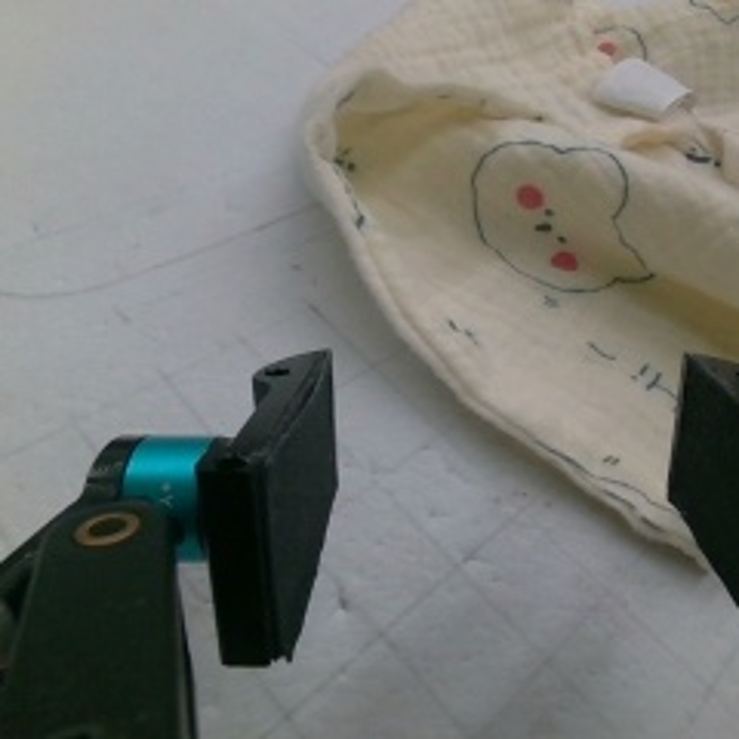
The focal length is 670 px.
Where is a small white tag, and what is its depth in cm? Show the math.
Pixel: (638, 87)
Opposite edges: (603, 76), (691, 105)
Size in the image = √((691 − 603)² + (105 − 76)²) = 93 px
True size ≈ 3.5 cm
Distance = focal length × true size ÷ size in the image = 670 × 3.5 ÷ 93 = 25.2 cm
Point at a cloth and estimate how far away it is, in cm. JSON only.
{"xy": [586, 238], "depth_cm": 18.7}
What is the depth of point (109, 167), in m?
0.189
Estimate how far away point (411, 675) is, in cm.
11.5
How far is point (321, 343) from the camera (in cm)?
16.1
